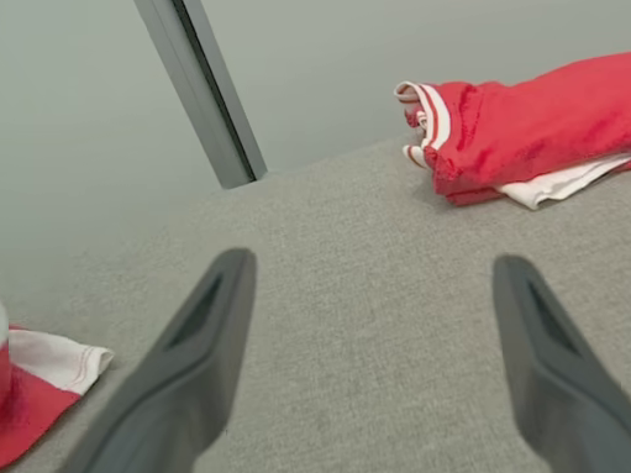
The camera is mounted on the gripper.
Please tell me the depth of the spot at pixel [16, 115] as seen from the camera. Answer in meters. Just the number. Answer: 0.725
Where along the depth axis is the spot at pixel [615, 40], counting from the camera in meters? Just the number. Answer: 0.680
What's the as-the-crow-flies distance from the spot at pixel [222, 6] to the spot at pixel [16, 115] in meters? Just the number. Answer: 0.271
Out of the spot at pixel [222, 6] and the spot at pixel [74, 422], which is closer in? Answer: spot at pixel [74, 422]
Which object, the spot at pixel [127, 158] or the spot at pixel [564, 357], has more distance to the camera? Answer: spot at pixel [127, 158]
